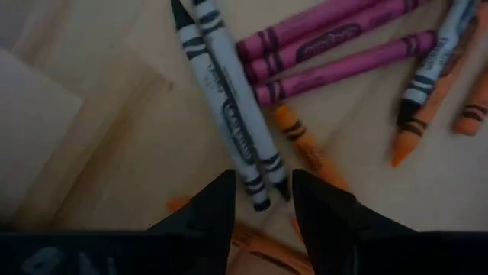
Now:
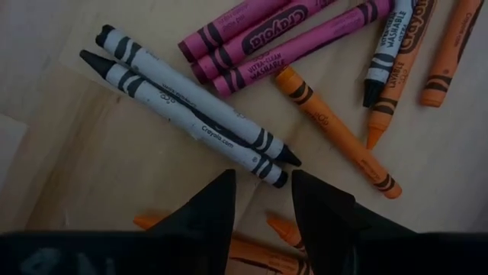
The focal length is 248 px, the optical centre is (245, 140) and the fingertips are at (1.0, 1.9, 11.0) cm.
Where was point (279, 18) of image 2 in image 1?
[334, 33]
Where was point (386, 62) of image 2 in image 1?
[423, 84]
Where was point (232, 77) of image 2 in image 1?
[275, 88]
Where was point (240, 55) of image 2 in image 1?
[292, 62]
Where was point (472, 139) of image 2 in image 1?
out of view
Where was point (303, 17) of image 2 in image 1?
[357, 33]
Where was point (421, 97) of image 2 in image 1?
[455, 124]
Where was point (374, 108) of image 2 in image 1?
[404, 127]
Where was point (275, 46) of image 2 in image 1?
[323, 63]
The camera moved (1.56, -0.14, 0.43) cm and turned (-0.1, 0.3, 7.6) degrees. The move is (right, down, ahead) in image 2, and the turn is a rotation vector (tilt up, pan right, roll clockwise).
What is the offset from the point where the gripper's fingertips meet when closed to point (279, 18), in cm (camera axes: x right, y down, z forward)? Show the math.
In image 1: (334, 33)
Lens distortion: small
Without the rotation = (334, 33) rotated by (0.1, -0.3, -7.6) degrees = (318, 22)
Shift in x = 318 − 279 = 39 px
Pixels from centre = 318 − 245 = 73 px
Depth = (focal length × move right − pixels from centre × move ahead) / shift = (248 × 1.56 − 73 × 0.43) / 39 = (386.88 − 31.39) / 39 = 355.49 / 39 = 9.1 cm
Right of the camera = (x − centre x) × depth / focal length = (279 − 245) × 9.1 / 248 = 1.2 cm
Down from the camera = (y − centre y) × depth / focal length = (18 − 140) × 9.1 / 248 = -4.5 cm
From the fingertips = (right, down, depth) − fingertips = (1.2, -4.5, 9.1) − (1.0, 1.9, 11.0) = (0.2, -6.4, -1.9) cm
Would closing now pinch that exact spot? no
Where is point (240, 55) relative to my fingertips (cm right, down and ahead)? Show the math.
In image 1: (292, 62)
Lens distortion: small
Without the rotation = (292, 62) rotated by (0.1, -0.3, -7.6) degrees = (280, 56)
Shift in x = 280 − 240 = 40 px
Pixels from centre = 280 − 245 = 35 px
Depth = (focal length × move right − pixels from centre × move ahead) / shift = (248 × 1.56 − 35 × 0.43) / 40 = (386.88 − 15.05) / 40 = 371.83 / 40 = 9.3 cm
Right of the camera = (x − centre x) × depth / focal length = (240 − 245) × 9.3 / 248 = -0.2 cm
Down from the camera = (y − centre y) × depth / focal length = (55 − 140) × 9.3 / 248 = -3.2 cm
From the fingertips = (right, down, depth) − fingertips = (-0.2, -3.2, 9.3) − (1.0, 1.9, 11.0) = (-1.2, -5.1, -1.7) cm
Would closing now pinch that exact spot? no
